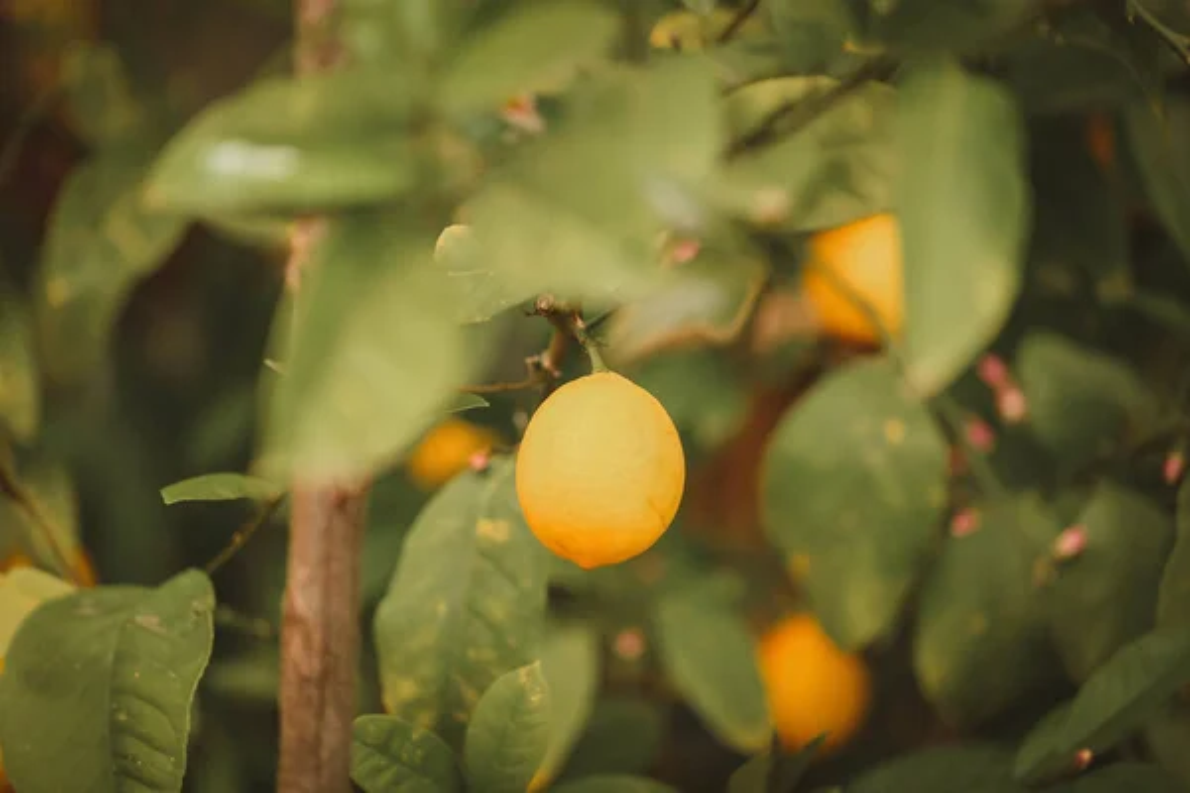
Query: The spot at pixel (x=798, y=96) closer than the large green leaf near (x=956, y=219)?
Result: no
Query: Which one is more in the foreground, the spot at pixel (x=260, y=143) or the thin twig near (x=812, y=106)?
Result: The spot at pixel (x=260, y=143) is nearer the lens.
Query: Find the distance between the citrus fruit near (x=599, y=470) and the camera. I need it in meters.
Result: Depth: 0.554 m.
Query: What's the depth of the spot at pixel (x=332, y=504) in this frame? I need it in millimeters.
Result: Around 639 mm.
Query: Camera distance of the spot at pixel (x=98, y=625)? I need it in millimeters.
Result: That's 633 mm.
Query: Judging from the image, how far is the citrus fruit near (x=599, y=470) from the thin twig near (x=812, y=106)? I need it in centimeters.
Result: Best guess: 17.2 cm.
